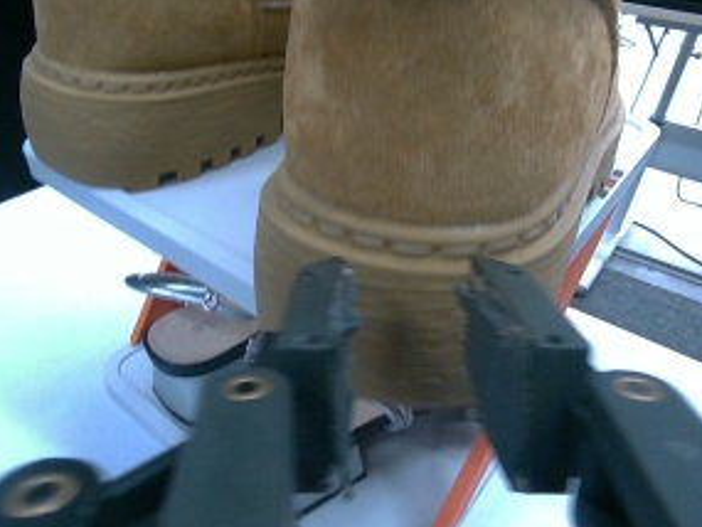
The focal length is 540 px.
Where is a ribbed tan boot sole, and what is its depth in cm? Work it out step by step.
Position in the image: (131, 131)
Edge pixels: (148, 189), (153, 76)
Size in the image = √((153 - 148)² + (189 - 76)²) = 113 px
Actual size ≈ 4.5 cm
Distance = focal length · actual size / size in the image = 540 · 4.5 / 113 = 21.5 cm
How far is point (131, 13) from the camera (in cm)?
19.3
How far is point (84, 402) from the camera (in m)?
0.342
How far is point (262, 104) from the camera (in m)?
0.250
